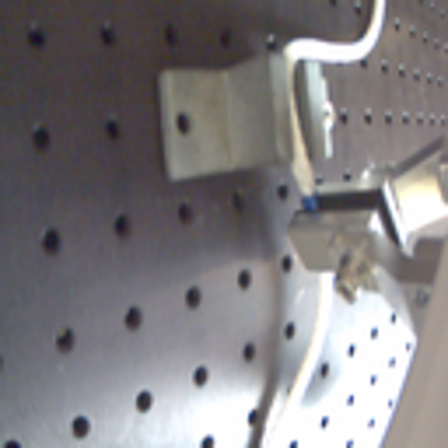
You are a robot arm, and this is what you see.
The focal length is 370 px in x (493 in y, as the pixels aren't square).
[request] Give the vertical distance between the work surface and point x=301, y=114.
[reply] Its height is 2.5 centimetres.
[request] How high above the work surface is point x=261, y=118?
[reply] Its height is 2.3 centimetres.
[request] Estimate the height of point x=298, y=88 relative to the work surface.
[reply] Its height is 2.4 centimetres.
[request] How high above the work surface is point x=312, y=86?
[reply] It's 2.9 centimetres up.
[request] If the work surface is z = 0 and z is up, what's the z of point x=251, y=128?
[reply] Its height is 1.7 centimetres.
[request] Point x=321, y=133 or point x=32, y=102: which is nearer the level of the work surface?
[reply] It's point x=32, y=102.
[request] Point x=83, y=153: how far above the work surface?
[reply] It's 0.0 centimetres up.
